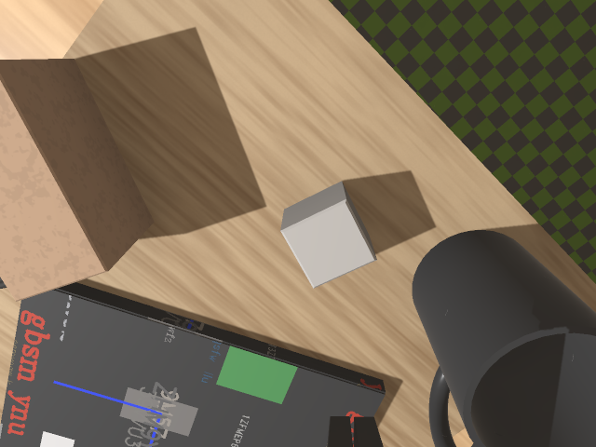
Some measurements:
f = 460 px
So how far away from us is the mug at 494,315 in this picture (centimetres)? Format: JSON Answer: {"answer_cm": 18.0}
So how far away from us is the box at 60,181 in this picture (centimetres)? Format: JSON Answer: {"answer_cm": 18.1}
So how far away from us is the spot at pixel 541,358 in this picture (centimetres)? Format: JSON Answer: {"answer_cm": 23.1}
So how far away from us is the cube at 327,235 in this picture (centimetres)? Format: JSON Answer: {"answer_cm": 21.5}
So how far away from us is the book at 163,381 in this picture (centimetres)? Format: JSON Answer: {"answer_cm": 27.4}
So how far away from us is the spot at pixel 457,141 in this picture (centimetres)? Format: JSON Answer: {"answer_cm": 23.3}
